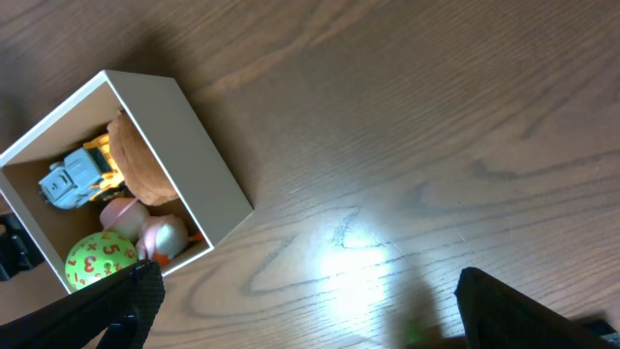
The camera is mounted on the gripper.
The axial distance from the jaws to the green numbered ball is 18.8 cm.
The lateral move that lines the hand up with the green numbered ball is 21.6 cm to the left.
